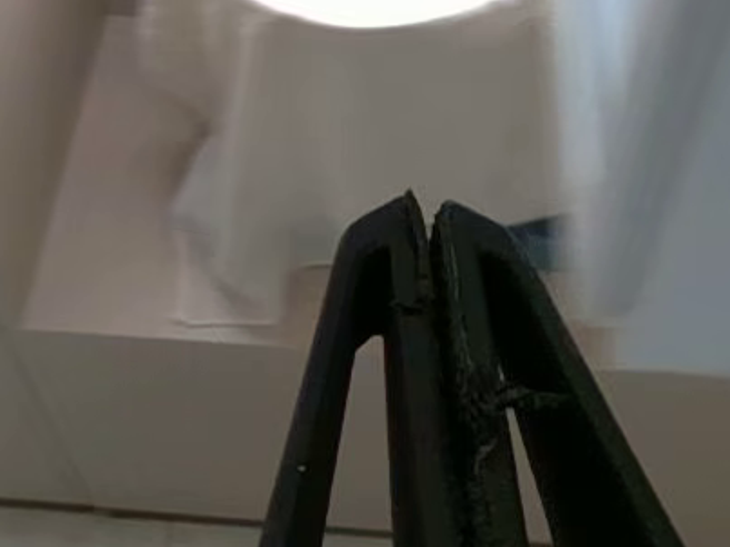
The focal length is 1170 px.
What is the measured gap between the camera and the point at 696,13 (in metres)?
0.219

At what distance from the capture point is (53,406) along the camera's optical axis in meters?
1.023

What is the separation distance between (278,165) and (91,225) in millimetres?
203

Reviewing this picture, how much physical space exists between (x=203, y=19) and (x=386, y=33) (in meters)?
0.144

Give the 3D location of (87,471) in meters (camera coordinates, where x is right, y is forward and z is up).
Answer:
(-0.268, 1.135, -0.193)

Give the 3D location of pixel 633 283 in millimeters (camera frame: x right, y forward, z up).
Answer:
(64, 286, -3)

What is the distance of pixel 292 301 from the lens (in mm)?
913

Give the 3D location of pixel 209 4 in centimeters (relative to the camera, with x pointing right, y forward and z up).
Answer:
(-10.6, 80.8, 18.2)

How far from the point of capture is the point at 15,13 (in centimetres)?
85.9

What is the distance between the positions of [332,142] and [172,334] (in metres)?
0.206

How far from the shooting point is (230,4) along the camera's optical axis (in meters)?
0.785

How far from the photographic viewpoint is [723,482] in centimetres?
104.9

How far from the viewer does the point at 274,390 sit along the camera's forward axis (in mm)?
957

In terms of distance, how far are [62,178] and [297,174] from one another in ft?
0.808

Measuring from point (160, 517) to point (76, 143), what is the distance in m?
0.439

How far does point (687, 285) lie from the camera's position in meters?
0.282

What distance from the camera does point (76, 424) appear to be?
1.049 metres
